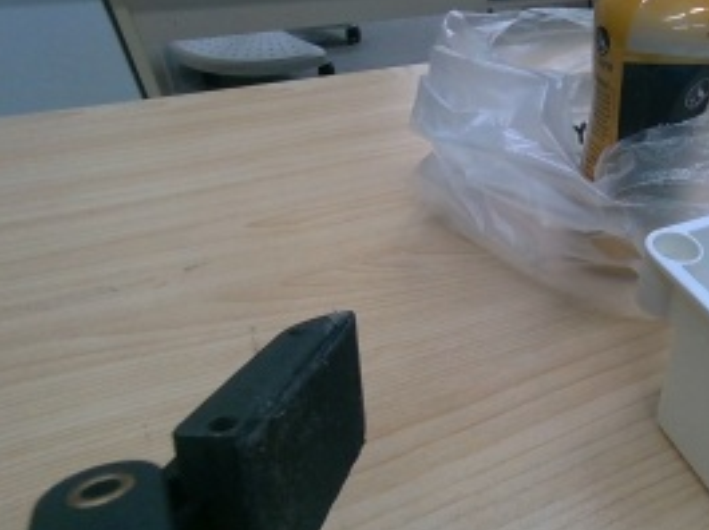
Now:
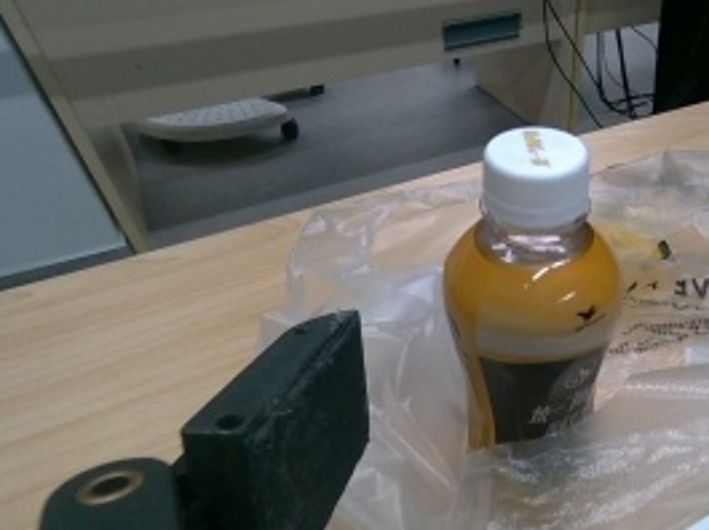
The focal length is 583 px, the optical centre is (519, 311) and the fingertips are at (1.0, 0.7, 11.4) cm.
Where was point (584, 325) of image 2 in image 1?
out of view
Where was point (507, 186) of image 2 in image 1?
out of view
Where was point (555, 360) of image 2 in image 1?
[688, 62]
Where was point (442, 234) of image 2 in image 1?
[547, 57]
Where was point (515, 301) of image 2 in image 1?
[663, 4]
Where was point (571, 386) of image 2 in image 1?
[688, 106]
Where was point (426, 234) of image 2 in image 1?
[534, 55]
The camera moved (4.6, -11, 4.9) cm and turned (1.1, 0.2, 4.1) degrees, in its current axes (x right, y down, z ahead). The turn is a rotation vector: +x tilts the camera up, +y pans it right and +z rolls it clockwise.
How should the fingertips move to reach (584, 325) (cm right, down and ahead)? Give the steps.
In image 1: out of view, so can't triangulate
Estimated depth: about 17.2 cm
Right of the camera = (x - centre x) * depth / focal length = (584 - 519) * 17.2 / 583 = 1.9 cm
Down from the camera = (y - centre y) * depth / focal length = (325 - 311) * 17.2 / 583 = 0.4 cm
From the fingertips = (right, down, depth) - fingertips = (1.9, 0.4, 17.2) - (1.0, 0.7, 11.4) = (0.9, -0.3, 5.8) cm
Would the fingertips close on that exact spot? no
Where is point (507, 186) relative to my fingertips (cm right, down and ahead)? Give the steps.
In image 1: out of view, so can't triangulate
Estimated depth: about 15.5 cm
Right of the camera = (x - centre x) * depth / focal length = (507 - 519) * 15.5 / 583 = -0.3 cm
Down from the camera = (y - centre y) * depth / focal length = (186 - 311) * 15.5 / 583 = -3.3 cm
From the fingertips = (right, down, depth) - fingertips = (-0.3, -3.3, 15.5) - (1.0, 0.7, 11.4) = (-1.3, -4.0, 4.1) cm
Would the fingertips close on that exact spot? no
